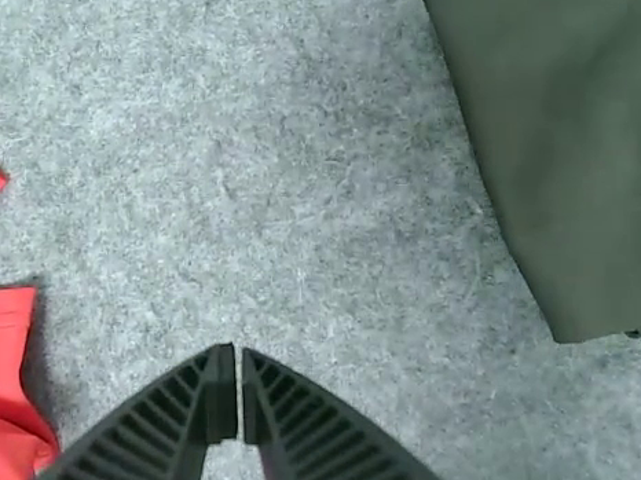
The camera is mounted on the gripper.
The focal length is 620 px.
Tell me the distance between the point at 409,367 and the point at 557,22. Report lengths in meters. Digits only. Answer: 0.156
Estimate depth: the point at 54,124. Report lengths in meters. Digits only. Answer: 0.274
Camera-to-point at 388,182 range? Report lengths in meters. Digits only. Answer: 0.269
